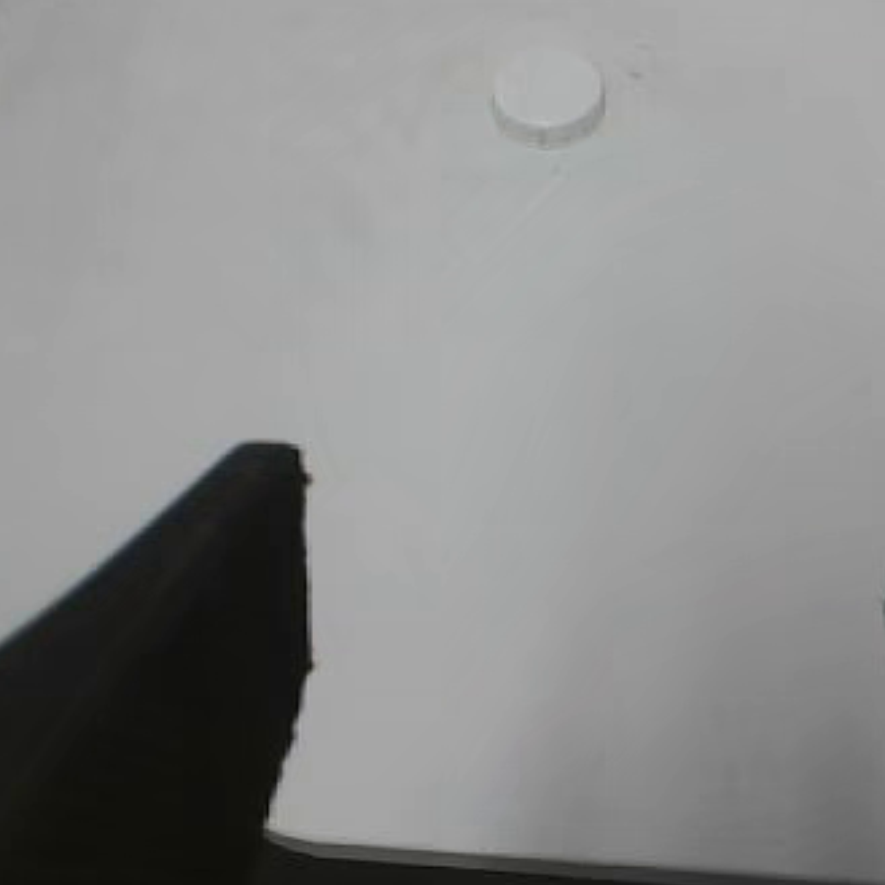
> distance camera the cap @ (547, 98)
About 46.5 cm.
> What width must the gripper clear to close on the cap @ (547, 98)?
Around 4.1 cm, I'd say.
